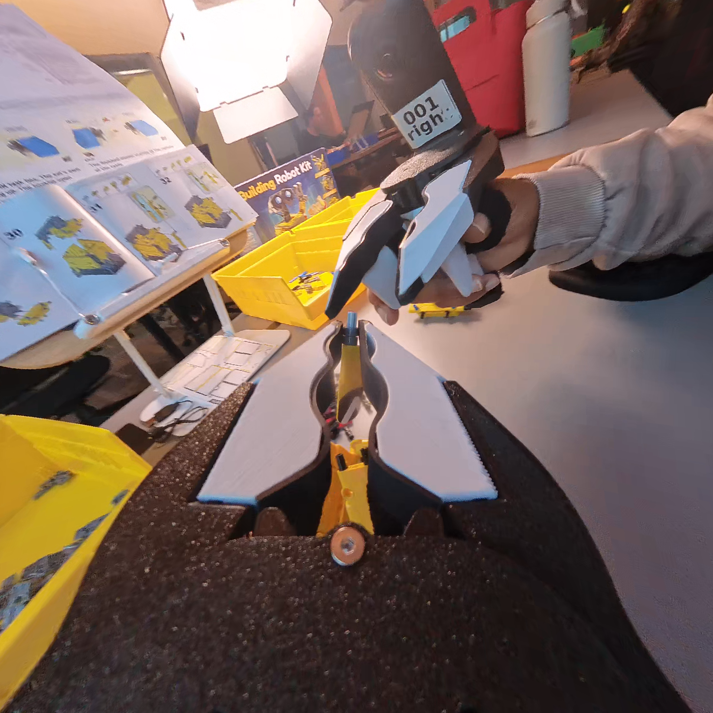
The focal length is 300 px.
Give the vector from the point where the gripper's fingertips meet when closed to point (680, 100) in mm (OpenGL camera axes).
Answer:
(888, 686, -666)

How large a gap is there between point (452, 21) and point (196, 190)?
86.6cm

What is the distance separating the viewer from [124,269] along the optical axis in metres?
0.34

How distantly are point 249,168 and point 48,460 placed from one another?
64.1 centimetres

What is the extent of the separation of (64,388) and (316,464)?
6.909 feet

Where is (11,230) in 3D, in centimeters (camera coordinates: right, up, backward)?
(-34.0, 12.4, -29.4)

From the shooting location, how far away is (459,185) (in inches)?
6.02

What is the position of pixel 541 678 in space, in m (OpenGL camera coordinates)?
(0.024, -0.042, -0.039)

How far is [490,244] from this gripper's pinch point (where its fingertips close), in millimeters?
114

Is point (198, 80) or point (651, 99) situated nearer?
point (198, 80)

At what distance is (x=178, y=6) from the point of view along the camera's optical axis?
41.5 cm

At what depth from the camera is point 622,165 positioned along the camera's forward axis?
22.1 centimetres

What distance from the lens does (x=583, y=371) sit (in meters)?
0.25

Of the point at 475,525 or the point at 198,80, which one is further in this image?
the point at 198,80

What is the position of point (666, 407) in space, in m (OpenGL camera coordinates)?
(0.211, -0.035, -0.204)

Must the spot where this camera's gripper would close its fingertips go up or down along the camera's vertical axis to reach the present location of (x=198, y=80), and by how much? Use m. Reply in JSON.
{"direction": "up", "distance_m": 0.491}

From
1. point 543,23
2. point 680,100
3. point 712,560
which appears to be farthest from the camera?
point 680,100

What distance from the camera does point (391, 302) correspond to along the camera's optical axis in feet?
0.68

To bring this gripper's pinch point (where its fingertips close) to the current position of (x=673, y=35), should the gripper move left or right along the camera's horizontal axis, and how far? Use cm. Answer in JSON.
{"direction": "right", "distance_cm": 94.7}

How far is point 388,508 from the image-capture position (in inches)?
2.98

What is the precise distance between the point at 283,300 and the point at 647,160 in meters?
0.42

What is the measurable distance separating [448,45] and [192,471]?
1159 mm

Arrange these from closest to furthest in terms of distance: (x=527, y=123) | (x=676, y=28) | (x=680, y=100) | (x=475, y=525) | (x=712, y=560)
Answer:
(x=475, y=525), (x=712, y=560), (x=527, y=123), (x=680, y=100), (x=676, y=28)

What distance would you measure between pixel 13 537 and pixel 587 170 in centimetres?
67.4

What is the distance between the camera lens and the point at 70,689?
3.9cm

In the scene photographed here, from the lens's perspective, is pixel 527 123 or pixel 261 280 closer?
pixel 261 280

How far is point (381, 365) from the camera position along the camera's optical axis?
0.344ft
